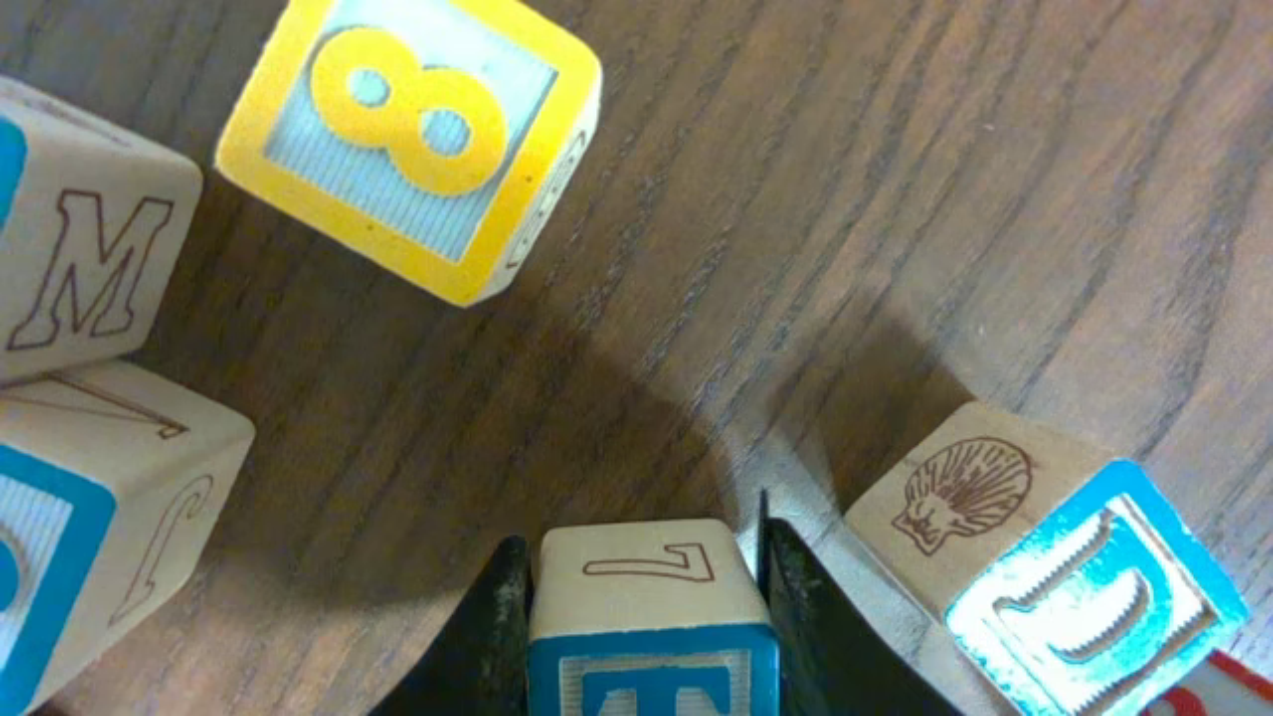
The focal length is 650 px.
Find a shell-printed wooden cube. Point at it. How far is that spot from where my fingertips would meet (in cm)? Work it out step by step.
Where the fingertips would meet: pixel (629, 592), depth: about 9.5 cm
Shell-printed wooden cube: pixel (969, 494), depth: about 8.8 cm
Ahead = object depth - fingertip depth = 8.8 - 9.5 = -0.7 cm
Right of the fingertips: about 4.7 cm
Down from the fingertips: about -1.6 cm
Total distance = sqrt(ahead^2 + right^2 + down^2) = sqrt((-0.7)^2 + 4.7^2 + (-1.6)^2) = 5.0 cm
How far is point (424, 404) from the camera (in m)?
0.10
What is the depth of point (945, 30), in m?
0.10
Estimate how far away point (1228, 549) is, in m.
0.11
